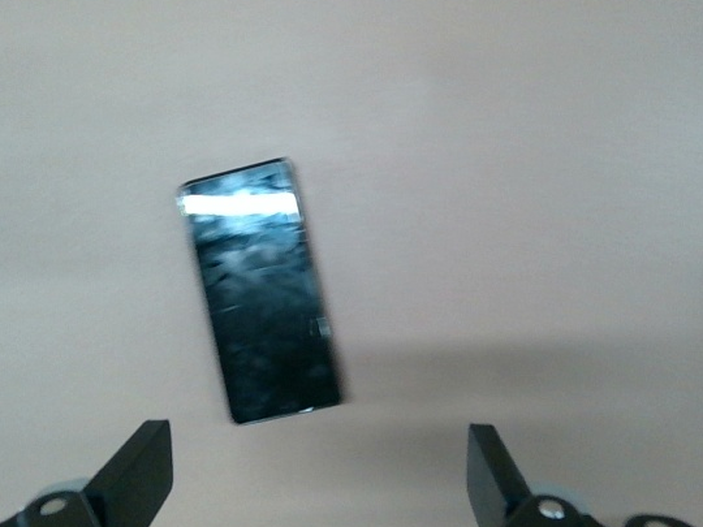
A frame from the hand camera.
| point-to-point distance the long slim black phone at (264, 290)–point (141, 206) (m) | 0.099 |
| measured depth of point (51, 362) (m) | 0.333 |
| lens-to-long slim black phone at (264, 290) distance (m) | 0.322 |
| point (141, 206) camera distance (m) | 0.330 |
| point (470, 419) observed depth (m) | 0.319 |
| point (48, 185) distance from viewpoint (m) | 0.332 |
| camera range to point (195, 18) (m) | 0.326 |
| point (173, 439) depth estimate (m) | 0.329 |
